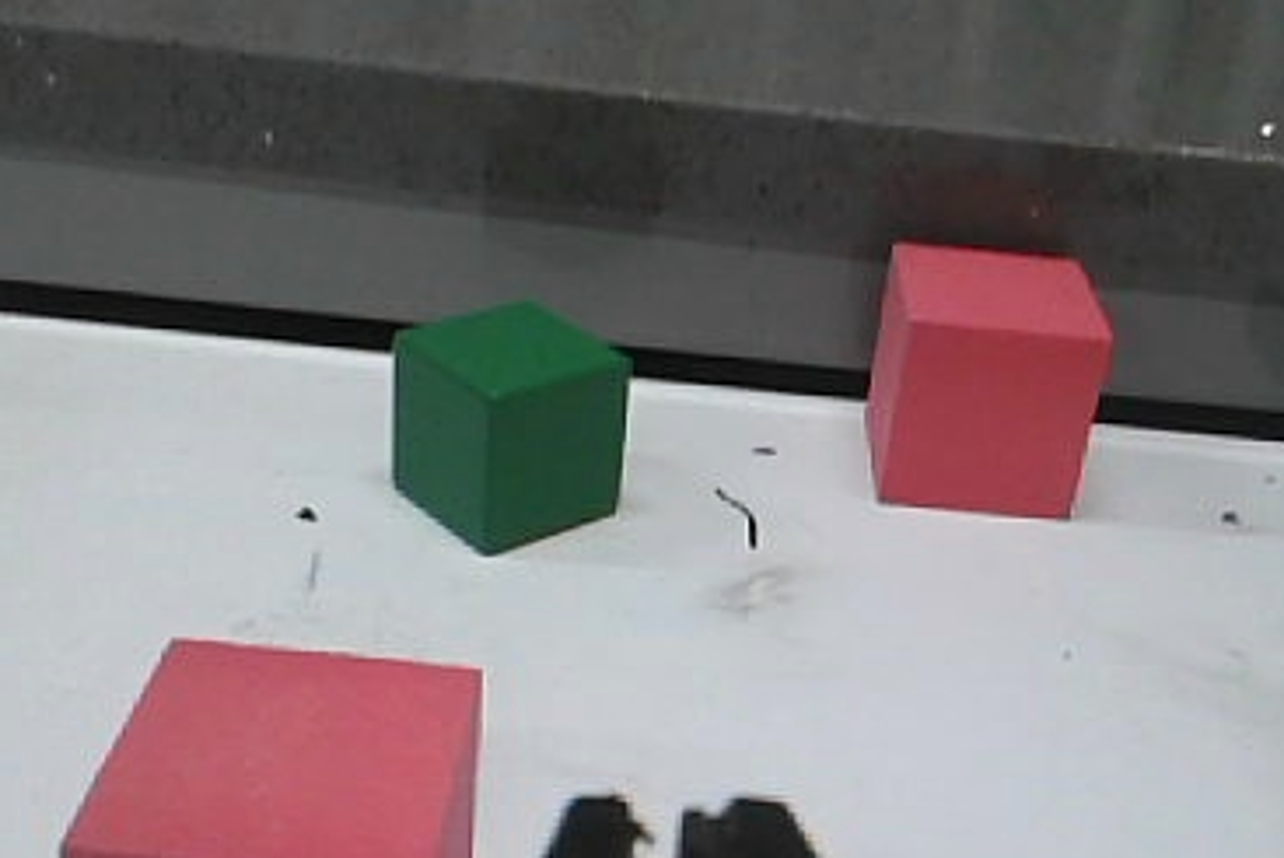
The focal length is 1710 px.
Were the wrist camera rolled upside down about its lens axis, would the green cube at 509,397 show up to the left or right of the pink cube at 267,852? left
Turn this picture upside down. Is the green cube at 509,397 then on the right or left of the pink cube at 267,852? left
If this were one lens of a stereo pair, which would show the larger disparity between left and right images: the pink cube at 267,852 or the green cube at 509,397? the pink cube
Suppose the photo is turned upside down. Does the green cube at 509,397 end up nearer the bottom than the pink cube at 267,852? yes
